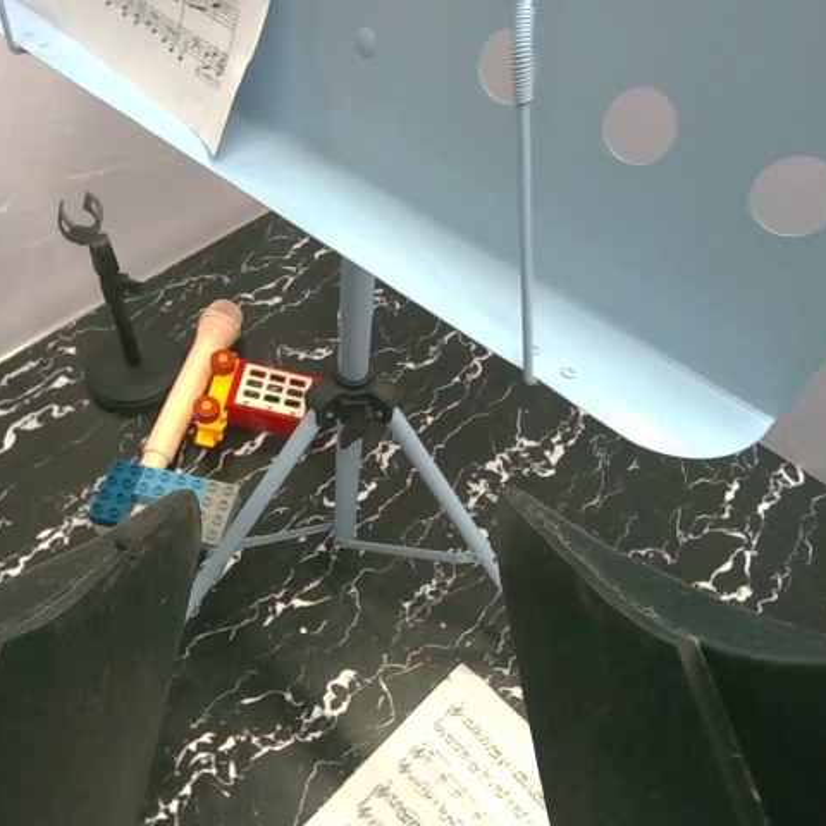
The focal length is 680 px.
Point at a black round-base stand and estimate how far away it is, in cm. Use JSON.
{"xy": [123, 388], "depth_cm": 74.2}
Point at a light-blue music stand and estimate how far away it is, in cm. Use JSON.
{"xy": [716, 176], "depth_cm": 17.3}
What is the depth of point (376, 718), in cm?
56.2
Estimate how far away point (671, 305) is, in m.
0.200
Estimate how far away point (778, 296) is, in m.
0.179
